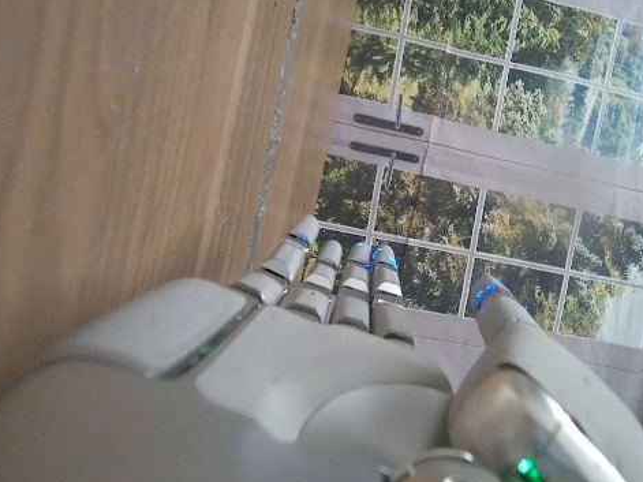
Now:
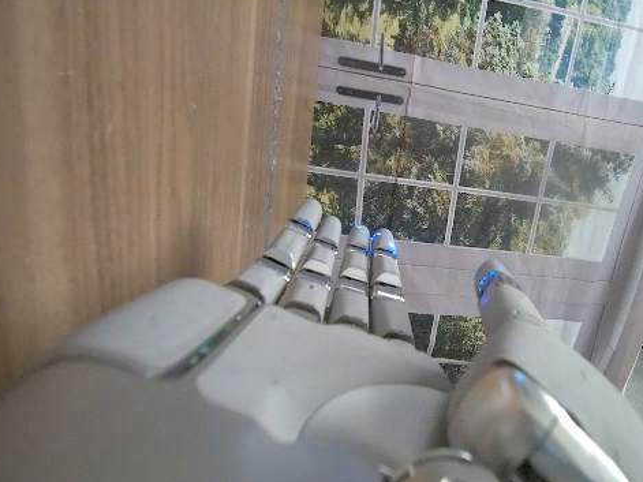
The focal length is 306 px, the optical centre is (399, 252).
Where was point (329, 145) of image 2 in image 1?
[338, 199]
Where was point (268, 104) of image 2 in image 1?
[260, 141]
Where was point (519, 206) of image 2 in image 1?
[544, 278]
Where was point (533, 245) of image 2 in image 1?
[560, 323]
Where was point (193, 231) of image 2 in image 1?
[90, 286]
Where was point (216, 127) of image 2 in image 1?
[162, 147]
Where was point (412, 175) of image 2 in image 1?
[425, 236]
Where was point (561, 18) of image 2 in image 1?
[585, 88]
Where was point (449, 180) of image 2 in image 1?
[466, 245]
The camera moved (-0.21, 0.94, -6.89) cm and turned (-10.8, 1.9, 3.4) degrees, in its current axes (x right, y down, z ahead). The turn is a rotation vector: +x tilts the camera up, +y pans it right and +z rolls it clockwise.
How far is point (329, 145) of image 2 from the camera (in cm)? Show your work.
Same point in image 1: (338, 199)
Lens distortion: small, but non-square pixels can throw off triangulation
Depth: about 58.6 cm
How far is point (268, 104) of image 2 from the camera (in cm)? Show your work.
Same point in image 1: (260, 141)
Lens distortion: small, but non-square pixels can throw off triangulation
Depth: about 30.2 cm
